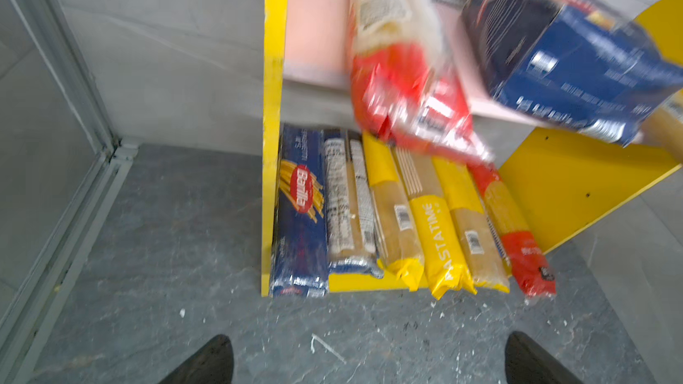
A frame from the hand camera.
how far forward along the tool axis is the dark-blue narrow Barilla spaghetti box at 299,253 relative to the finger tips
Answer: Along the gripper's pointing direction, the dark-blue narrow Barilla spaghetti box at 299,253 lies ahead of the fingertips by 21.1 cm.
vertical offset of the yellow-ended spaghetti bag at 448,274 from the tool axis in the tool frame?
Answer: The up/down offset of the yellow-ended spaghetti bag at 448,274 from the tool axis, in the tool frame, is 18.7 cm down.
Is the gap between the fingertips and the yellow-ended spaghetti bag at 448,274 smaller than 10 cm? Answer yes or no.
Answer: no
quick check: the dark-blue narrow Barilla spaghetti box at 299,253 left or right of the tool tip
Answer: With respect to the fingers, the dark-blue narrow Barilla spaghetti box at 299,253 is located on the left.
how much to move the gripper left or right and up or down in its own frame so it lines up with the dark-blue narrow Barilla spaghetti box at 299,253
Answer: Aligning the claw with the dark-blue narrow Barilla spaghetti box at 299,253 in the gripper's frame takes 8.2 cm left and 12.6 cm down.
